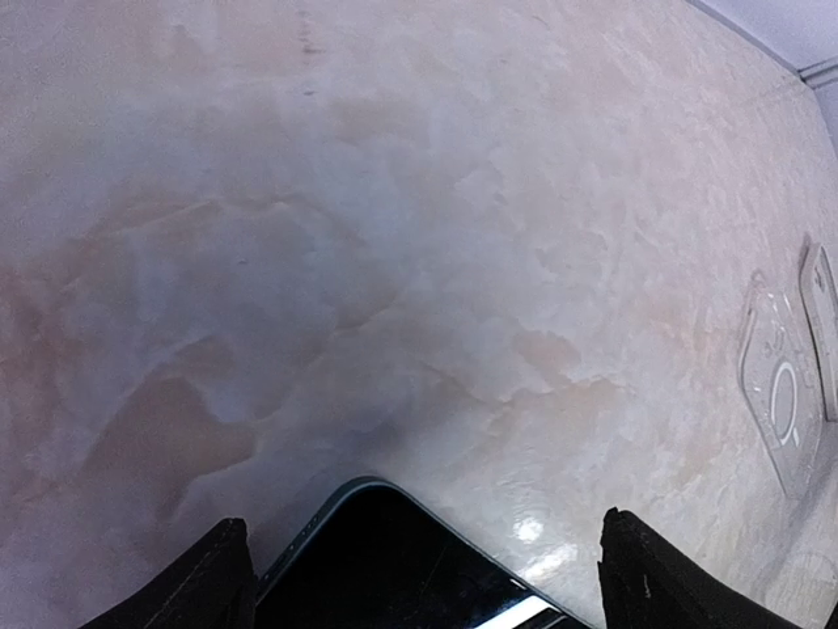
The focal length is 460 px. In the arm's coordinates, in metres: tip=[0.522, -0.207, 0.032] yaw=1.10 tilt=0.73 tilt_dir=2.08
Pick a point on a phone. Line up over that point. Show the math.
Phone: at (373, 562)
Going straight down, the gripper lands at: (391, 520)
Error right in the image ≈ -0.006 m
Error up in the image ≈ -0.011 m
Image right, in the arm's axes = (cos(yaw), sin(yaw)) = (cos(1.10), sin(1.10)) = (0.454, 0.891)
Image up, in the arm's axes = (-sin(yaw), cos(yaw)) = (-0.891, 0.454)
Move = error right × image right + error up × image up = -0.006 × (0.454, 0.891) + (-0.011) × (-0.891, 0.454) = (0.007, -0.010) m
New position = tip + move = (0.522, -0.207) + (0.007, -0.010) = (0.529, -0.217) m
Length of the move = √(0.007² + (-0.010)²) = 0.012 m
Lined up already (within 0.02 m)? 0.012 < 0.02, so yes
